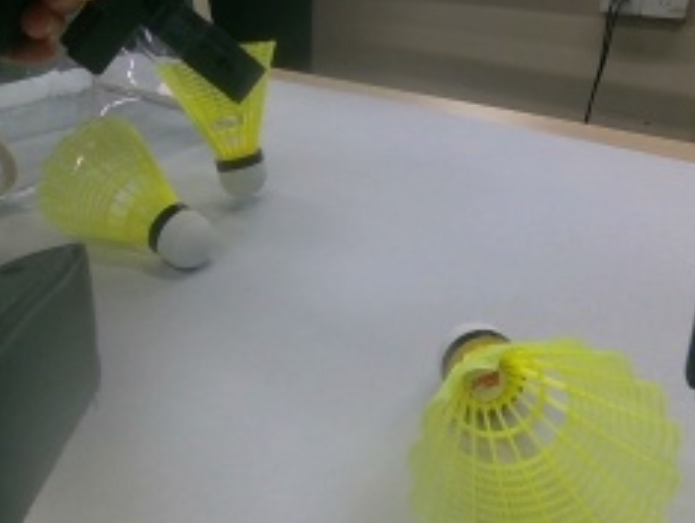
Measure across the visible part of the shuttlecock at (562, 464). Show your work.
Real size ≈ 6.6 cm
Opposite edges: (418, 445), (674, 479)
Size in pixels = sqrt((674 - 418)^2 + (479 - 445)^2) = 258 px
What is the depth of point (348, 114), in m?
0.502
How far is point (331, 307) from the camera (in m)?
0.270
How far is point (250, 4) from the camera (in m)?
1.173
